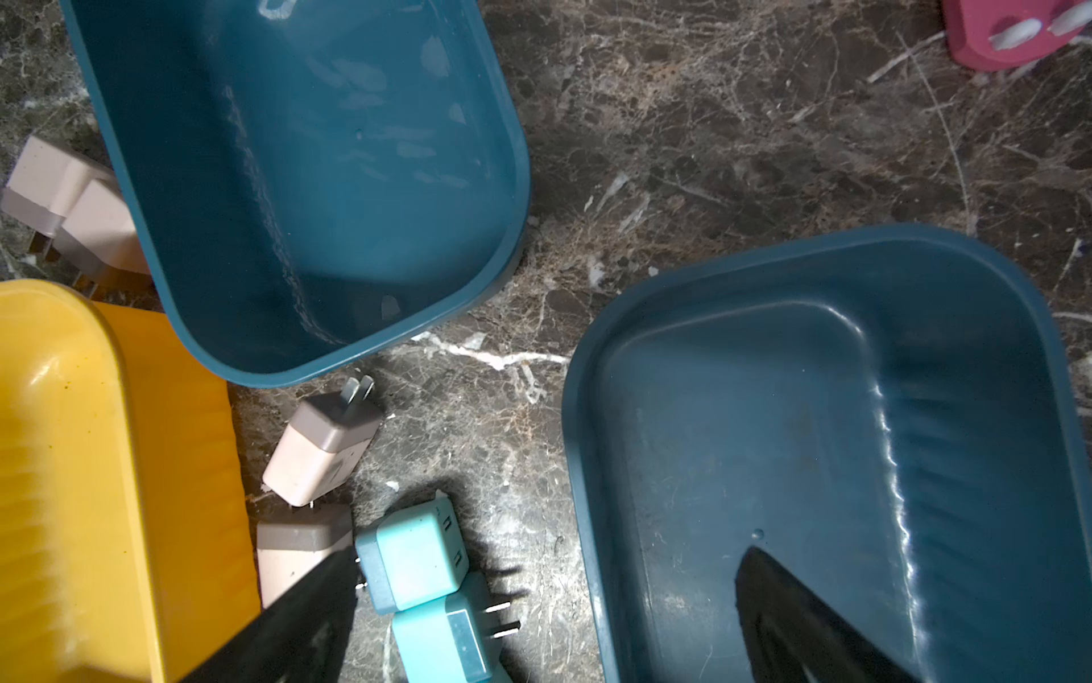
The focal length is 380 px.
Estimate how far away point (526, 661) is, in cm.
21.1
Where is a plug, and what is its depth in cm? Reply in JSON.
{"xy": [449, 634], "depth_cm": 18.8}
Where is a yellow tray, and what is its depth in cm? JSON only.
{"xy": [123, 556], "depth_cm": 24.0}
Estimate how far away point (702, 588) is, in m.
0.20
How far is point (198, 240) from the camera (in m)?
0.18
